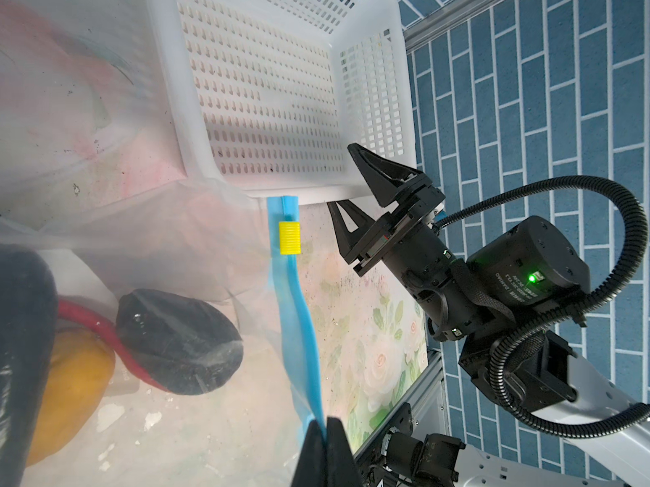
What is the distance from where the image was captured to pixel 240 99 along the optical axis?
343 millimetres

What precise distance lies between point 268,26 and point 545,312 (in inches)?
16.58

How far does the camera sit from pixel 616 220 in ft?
1.680

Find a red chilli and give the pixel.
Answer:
(105,332)

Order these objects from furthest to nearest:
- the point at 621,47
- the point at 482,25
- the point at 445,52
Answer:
the point at 445,52
the point at 482,25
the point at 621,47

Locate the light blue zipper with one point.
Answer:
[301, 324]

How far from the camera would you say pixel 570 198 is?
55.0 cm

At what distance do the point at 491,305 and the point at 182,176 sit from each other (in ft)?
0.980

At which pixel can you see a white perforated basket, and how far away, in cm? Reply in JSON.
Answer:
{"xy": [262, 102], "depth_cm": 36.6}

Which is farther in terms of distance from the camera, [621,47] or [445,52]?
[445,52]

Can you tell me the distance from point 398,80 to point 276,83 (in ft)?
0.588

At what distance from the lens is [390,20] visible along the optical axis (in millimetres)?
426

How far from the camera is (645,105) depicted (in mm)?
479

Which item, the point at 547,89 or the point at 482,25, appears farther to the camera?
the point at 482,25

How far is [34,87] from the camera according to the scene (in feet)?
0.711

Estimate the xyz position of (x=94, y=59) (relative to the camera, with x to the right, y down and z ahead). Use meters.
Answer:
(-0.190, -0.141, 0.245)

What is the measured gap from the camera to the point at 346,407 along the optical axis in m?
0.449

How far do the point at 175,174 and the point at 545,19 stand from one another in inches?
26.63

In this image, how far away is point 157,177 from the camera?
27.1 centimetres

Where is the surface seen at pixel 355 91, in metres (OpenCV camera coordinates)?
(0.047, -0.220, 0.463)
